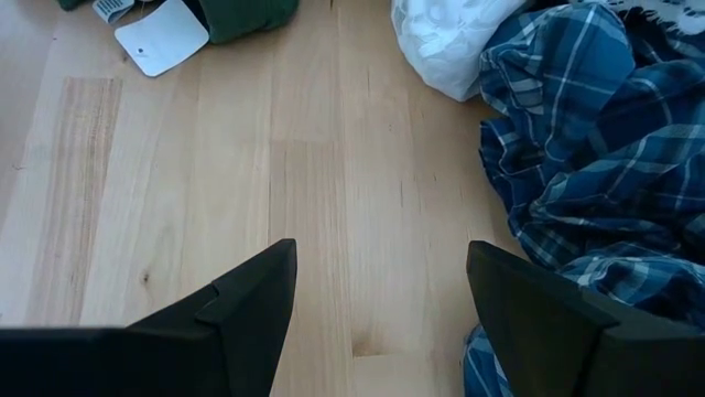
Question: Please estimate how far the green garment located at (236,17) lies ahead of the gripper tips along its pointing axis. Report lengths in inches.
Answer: 6.4 inches

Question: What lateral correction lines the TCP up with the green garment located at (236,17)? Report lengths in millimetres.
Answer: Left by 85 millimetres

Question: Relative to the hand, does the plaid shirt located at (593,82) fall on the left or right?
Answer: Right

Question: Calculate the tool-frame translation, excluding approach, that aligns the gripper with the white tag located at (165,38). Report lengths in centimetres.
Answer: Left by 13.6 centimetres and up by 7.4 centimetres

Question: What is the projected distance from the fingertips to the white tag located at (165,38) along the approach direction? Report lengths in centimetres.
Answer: 16.6 centimetres

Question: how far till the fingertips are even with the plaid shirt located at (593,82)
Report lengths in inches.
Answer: 3.1 inches

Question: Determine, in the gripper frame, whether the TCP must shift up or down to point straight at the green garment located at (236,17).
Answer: Up

